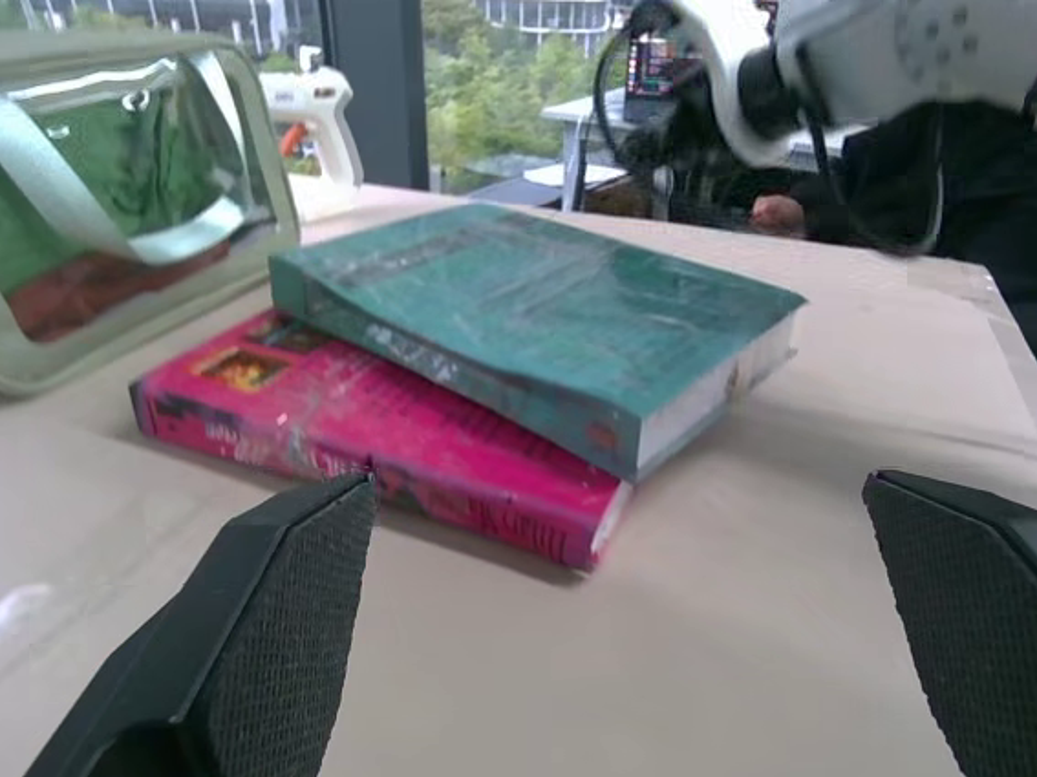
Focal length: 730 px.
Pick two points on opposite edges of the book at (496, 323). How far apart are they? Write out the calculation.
Actual size ≈ 25.6 cm
Edge pixels: (273, 259), (739, 394)
Apparent size = √((739 − 273)² + (394 − 259)²) = 485 px
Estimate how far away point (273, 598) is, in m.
0.068
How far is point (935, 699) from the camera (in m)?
0.085
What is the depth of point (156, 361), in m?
0.410
